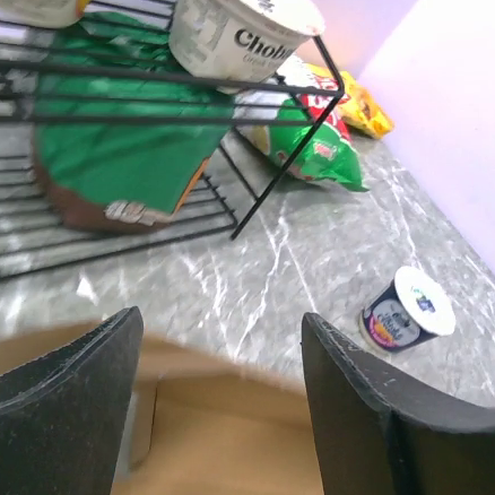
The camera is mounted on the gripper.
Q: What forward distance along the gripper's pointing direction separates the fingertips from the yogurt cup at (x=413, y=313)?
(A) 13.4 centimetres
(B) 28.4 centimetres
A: (A) 13.4 centimetres
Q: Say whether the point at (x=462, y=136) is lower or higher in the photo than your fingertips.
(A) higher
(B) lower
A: (A) higher
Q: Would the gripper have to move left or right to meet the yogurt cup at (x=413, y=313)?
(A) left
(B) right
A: (B) right
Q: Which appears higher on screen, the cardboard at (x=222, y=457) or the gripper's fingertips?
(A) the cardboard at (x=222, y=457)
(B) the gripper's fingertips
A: (B) the gripper's fingertips
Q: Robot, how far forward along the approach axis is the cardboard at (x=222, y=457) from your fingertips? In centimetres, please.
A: 0.8 centimetres
